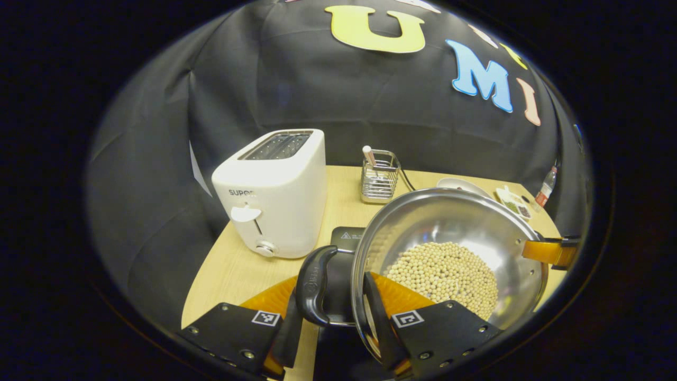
(1) I wonder if point (254, 116) is further away from the camera than point (284, 216).
Solution: Yes.
(2) Tell me the distance from the camera to point (300, 89).
Solution: Around 0.40 m.
(3) Please tell me the depth of point (410, 202) as seen from the camera.
Solution: Around 0.20 m.
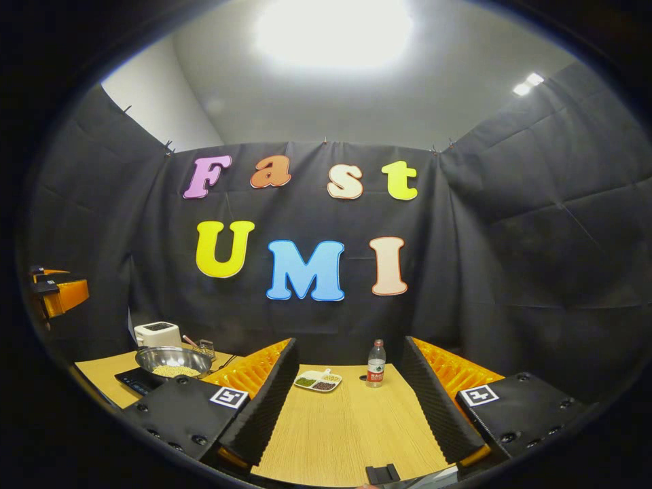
(4) I wonder if point (177, 158) is further away from the camera than point (500, 112).
Solution: Yes.
(5) Tell me the distance from the camera to point (459, 127).
Solution: Around 1.86 m.
(6) Please tell me the depth of point (474, 274) as seen from the camera.
Solution: Around 0.77 m.
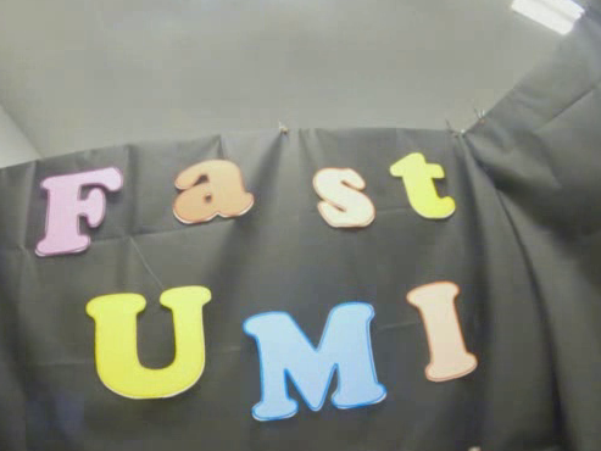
(7) I wonder if point (335, 234) is further away from the camera than point (177, 298).
Solution: Yes.
(8) Tell me the distance from the camera to point (109, 257).
Solution: Around 1.05 m.
(9) Please tell me the depth of point (148, 48) as seen from the camera.
Solution: Around 2.22 m.
